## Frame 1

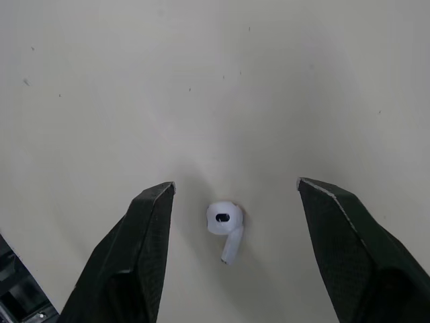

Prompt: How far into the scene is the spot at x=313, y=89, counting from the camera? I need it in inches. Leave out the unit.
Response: 4.7

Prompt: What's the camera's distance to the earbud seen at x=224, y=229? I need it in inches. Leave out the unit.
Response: 5.0

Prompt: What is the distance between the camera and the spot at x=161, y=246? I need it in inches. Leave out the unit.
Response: 3.1

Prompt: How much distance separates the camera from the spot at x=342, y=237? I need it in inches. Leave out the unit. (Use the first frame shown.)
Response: 2.7

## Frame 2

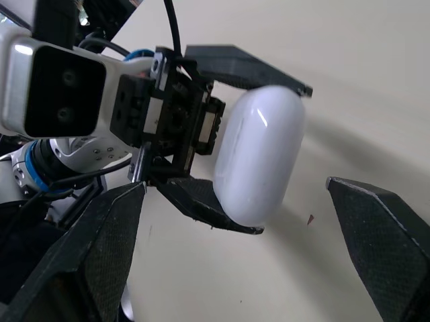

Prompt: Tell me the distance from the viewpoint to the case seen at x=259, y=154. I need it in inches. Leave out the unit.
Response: 3.4

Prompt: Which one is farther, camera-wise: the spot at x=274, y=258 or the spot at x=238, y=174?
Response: spot at x=274, y=258

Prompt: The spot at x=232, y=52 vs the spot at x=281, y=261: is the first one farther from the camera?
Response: No.

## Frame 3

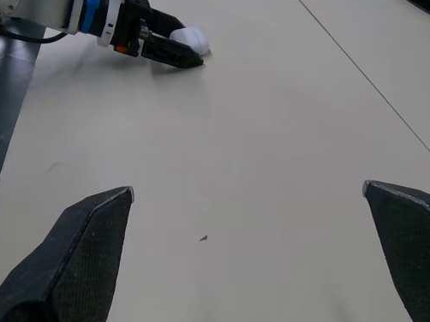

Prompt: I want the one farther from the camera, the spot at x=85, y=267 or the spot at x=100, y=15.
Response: spot at x=100, y=15

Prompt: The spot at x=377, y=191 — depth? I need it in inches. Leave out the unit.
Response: 3.8

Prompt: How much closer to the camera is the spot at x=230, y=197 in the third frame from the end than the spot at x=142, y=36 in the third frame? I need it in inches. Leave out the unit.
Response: 9.4

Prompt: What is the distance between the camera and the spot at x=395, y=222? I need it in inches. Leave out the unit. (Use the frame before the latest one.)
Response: 2.6

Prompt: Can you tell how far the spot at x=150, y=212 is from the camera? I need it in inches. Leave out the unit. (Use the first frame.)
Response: 2.8

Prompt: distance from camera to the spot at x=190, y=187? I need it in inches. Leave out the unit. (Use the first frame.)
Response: 5.1

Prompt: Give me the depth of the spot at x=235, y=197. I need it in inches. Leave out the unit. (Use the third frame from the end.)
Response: 5.0

